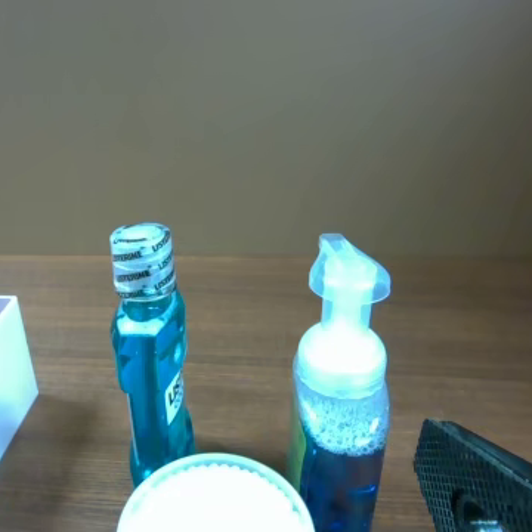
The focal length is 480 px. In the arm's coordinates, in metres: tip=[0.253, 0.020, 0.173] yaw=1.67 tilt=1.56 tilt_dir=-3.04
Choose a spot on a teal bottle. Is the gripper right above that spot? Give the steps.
Teal bottle: at (149, 368)
Going straight down, the gripper lands: below the image
Offset right in the image ≈ -0.027 m
Offset up in the image ≈ 0.121 m
Image right, in the arm's axes = (cos(yaw), sin(yaw)) = (cos(1.67), sin(1.67)) = (-0.099, 0.995)
Image up, in the arm's axes = (-sin(yaw), cos(yaw)) = (-0.995, -0.099)
Move = offset right × image right + offset up × image up = -0.027 × (-0.099, 0.995) + 0.121 × (-0.995, -0.099) = (-0.118, -0.039) m
New position = tip + move = (0.253, 0.020) + (-0.118, -0.039) = (0.135, -0.019) m
Length of the move = √((-0.118)² + (-0.039)²) = 0.124 m
Lined up (within 0.02 m)? 0.124 ≥ 0.02, so no
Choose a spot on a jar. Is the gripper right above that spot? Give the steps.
Jar: at (212, 488)
Going straight down, the gripper lands: below the image
Offset right in the image ≈ 0.002 m
Offset up in the image ≈ 0.079 m
Image right, in the arm's axes = (cos(yaw), sin(yaw)) = (cos(1.67), sin(1.67)) = (-0.099, 0.995)
Image up, in the arm's axes = (-sin(yaw), cos(yaw)) = (-0.995, -0.099)
Move = offset right × image right + offset up × image up = 0.002 × (-0.099, 0.995) + 0.079 × (-0.995, -0.099) = (-0.079, -0.006) m
New position = tip + move = (0.253, 0.020) + (-0.079, -0.006) = (0.174, 0.014) m
Length of the move = √((-0.079)² + (-0.006)²) = 0.079 m
Lined up (within 0.02 m)? 0.079 ≥ 0.02, so no
